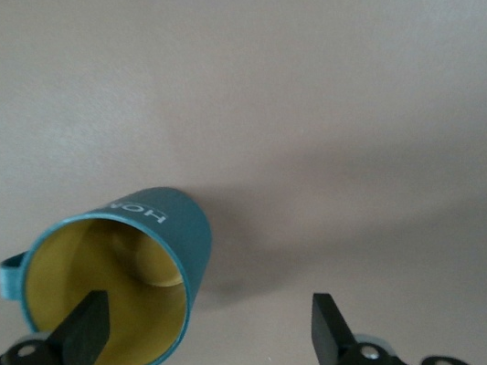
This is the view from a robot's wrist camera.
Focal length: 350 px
What's the z-distance of the cup from the camera? Measure in millimetres.
=> In this image, the depth of the cup is roughly 258 mm.
How far do I need to slide sideways to line up with the cup? Measure in millimetres.
=> The left/right gap between the gripper fingers and the cup measures 59 mm left.
